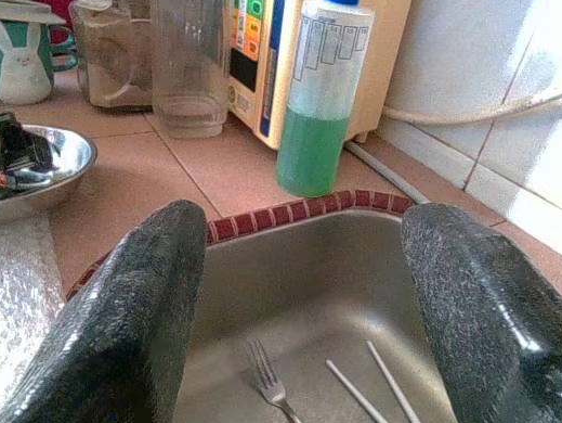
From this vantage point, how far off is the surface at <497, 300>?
0.065 metres
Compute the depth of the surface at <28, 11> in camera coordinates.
0.451 metres
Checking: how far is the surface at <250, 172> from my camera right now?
0.450 metres
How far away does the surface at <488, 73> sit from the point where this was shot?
0.429 metres
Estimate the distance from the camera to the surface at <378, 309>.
0.481 metres
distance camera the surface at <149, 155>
0.453 metres
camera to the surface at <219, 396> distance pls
0.411 metres
